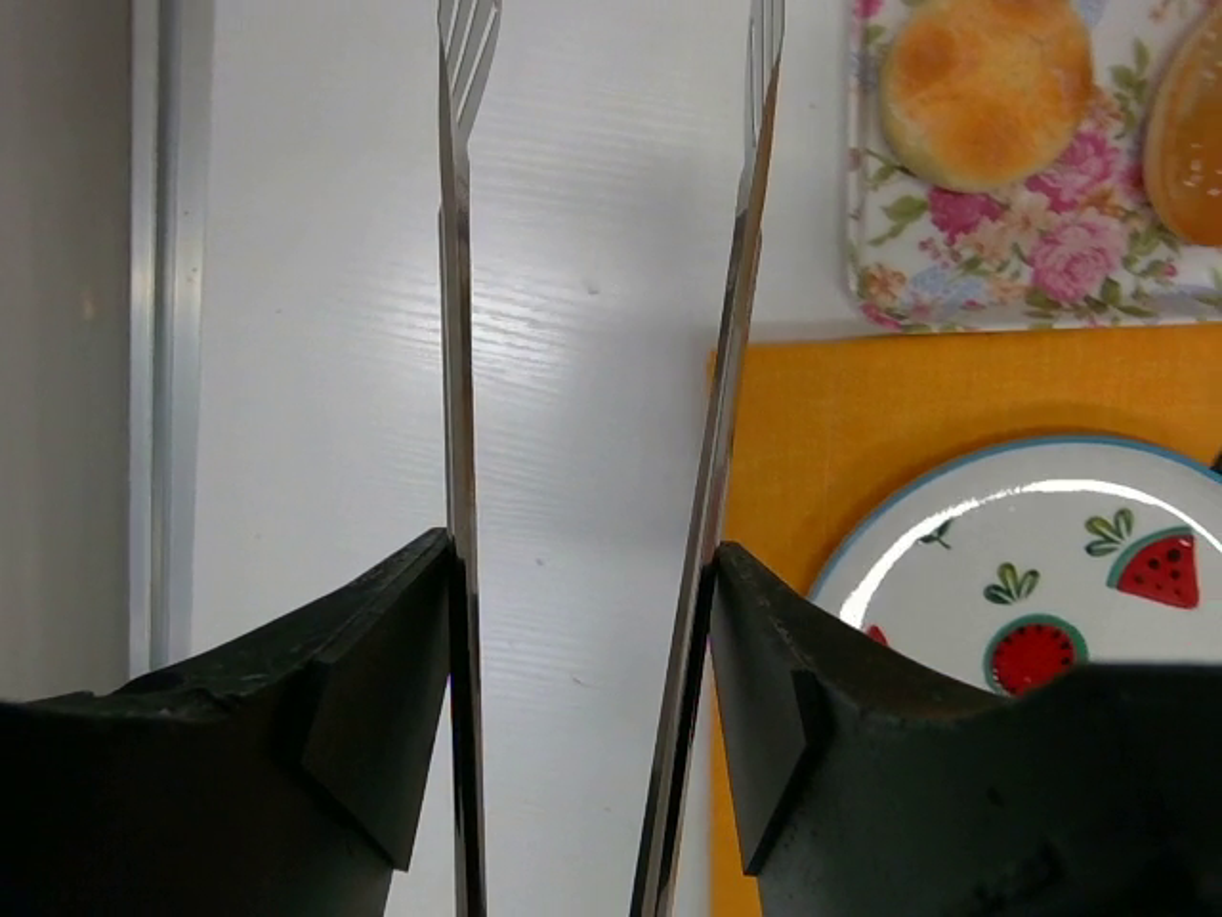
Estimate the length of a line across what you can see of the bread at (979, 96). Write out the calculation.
Actual size ≈ 6.5 cm
Edge pixels: (881, 96), (1089, 96)
Size in pixels = 1089 - 881 = 208 px
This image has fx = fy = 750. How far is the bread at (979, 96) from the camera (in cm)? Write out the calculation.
Depth = focal length * actual size / size in pixels = 750 * 6.5 / 208 = 23.4 cm
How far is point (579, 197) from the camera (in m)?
0.284
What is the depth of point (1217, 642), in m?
0.299
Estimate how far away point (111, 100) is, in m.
0.293
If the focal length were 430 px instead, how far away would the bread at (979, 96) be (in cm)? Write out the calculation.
Depth = focal length * actual size / size in pixels = 430 * 6.5 / 208 = 13.4 cm
